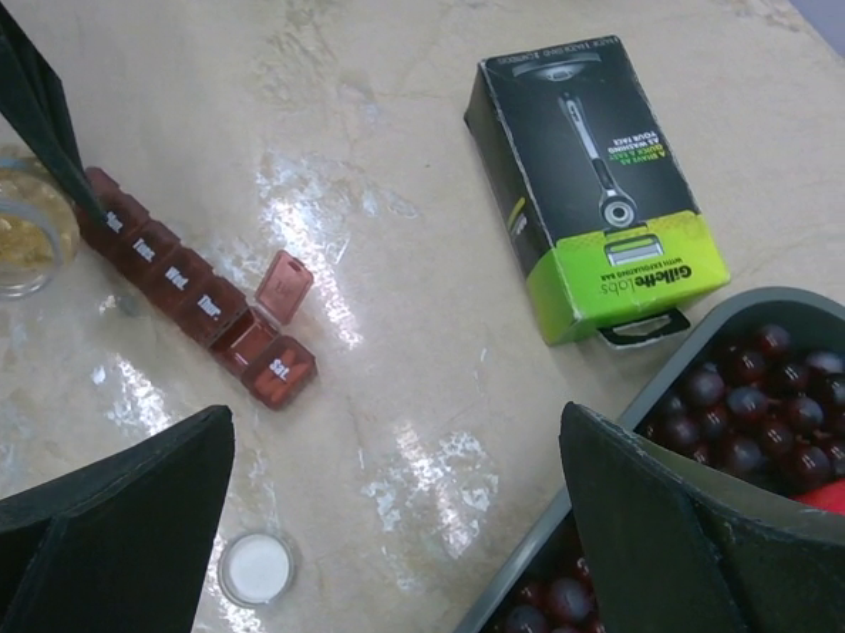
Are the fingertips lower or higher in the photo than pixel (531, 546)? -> Higher.
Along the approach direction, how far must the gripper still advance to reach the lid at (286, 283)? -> Roughly 15.3 cm.
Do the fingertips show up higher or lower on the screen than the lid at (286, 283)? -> Lower.
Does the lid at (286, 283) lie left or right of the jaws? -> Left.
